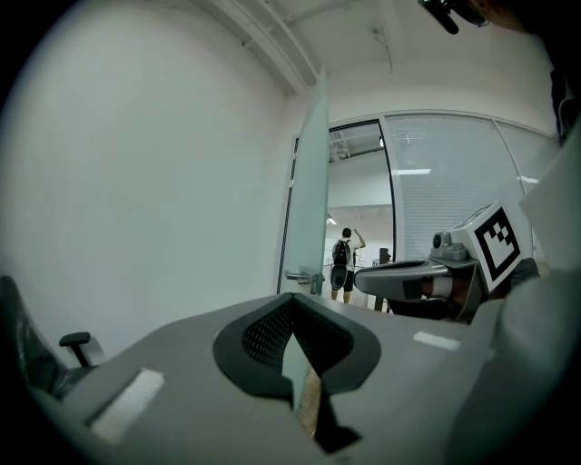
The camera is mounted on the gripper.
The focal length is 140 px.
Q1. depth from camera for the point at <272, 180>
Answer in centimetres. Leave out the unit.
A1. 134.7

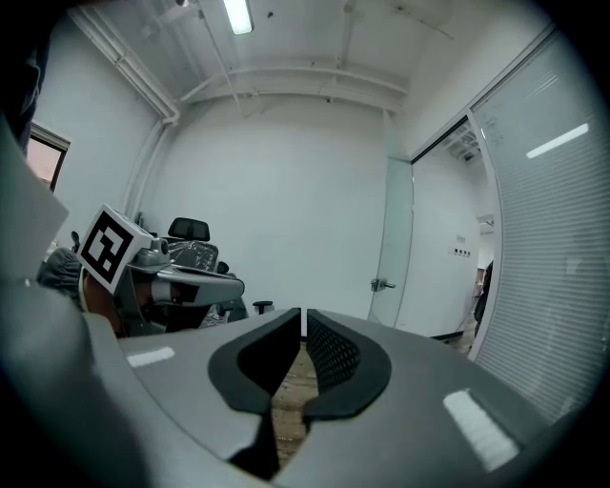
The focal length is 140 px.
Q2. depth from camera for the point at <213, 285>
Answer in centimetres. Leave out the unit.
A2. 13.5

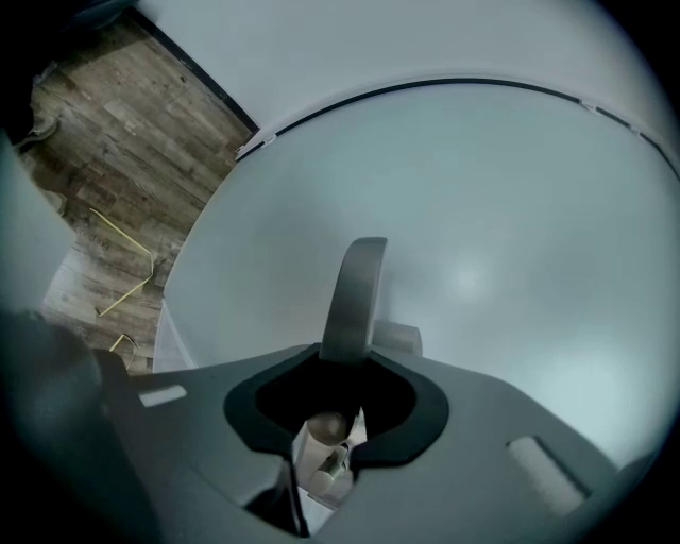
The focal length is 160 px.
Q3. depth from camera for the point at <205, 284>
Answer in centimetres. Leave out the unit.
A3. 36.9

